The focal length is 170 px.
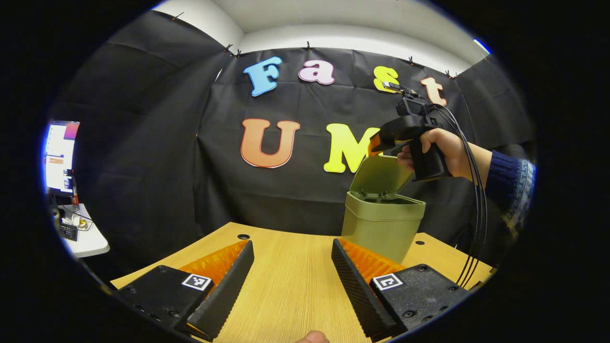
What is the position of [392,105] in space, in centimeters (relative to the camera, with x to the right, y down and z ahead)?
(54.5, -46.1, 83.8)

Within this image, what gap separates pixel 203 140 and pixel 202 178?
0.23 meters

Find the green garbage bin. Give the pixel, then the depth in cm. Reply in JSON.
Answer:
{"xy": [380, 227], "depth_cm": 31.6}

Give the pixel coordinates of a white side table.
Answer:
[89,242]

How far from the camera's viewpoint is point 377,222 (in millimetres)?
317

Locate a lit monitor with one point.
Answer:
[61, 157]

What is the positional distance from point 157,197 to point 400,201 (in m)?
0.96

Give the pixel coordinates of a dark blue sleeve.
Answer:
[507,172]

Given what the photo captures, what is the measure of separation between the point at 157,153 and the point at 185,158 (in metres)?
0.17

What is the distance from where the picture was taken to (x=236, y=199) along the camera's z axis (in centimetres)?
76.0

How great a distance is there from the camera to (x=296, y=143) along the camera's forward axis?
2.649 feet

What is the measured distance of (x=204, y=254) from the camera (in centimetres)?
38.3

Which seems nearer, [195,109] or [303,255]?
[303,255]

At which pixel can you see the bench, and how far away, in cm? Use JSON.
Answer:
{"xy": [287, 293], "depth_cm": 28.4}

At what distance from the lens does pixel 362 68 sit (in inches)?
32.15

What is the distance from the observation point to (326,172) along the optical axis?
31.63 inches

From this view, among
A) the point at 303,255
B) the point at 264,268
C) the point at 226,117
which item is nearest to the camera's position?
the point at 264,268

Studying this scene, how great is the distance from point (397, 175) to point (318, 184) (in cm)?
41.2

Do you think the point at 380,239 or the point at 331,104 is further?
the point at 331,104

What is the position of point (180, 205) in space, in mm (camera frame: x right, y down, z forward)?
(-618, 188, 632)

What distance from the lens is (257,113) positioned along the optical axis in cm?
80.3

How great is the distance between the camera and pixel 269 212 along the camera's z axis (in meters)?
0.77
